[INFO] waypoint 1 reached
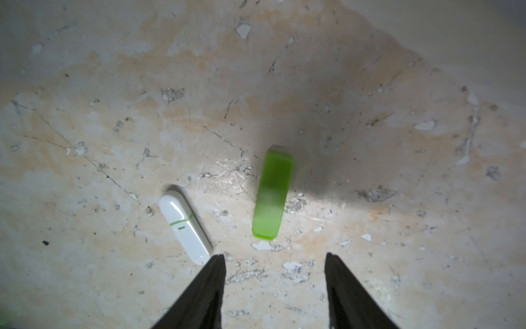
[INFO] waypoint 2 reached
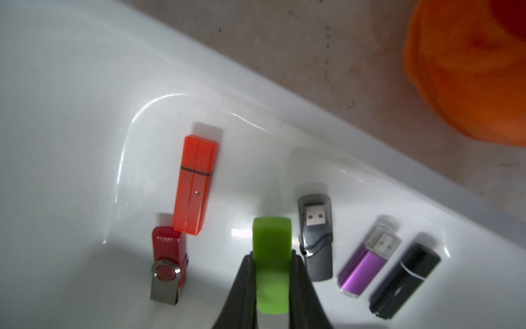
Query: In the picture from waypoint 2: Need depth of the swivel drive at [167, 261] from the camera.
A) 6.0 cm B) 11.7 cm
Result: B
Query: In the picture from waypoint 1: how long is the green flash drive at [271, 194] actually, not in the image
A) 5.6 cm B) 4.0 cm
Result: A
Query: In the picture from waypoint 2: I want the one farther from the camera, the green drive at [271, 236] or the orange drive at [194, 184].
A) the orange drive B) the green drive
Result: A
